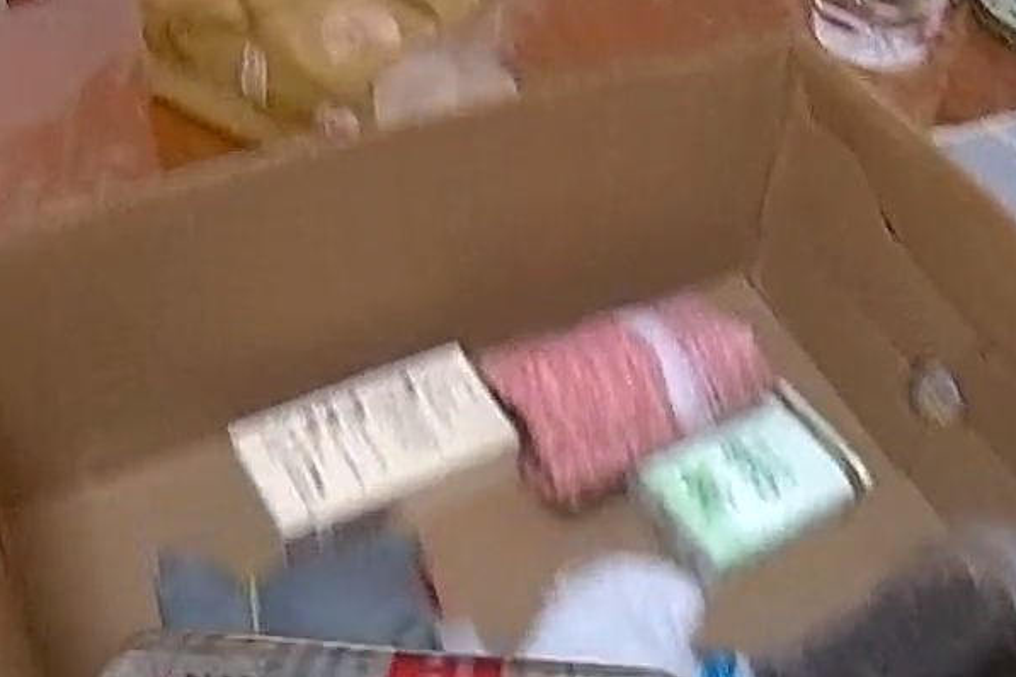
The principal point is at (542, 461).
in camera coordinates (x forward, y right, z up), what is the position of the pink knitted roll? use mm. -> [349, 28, 20]
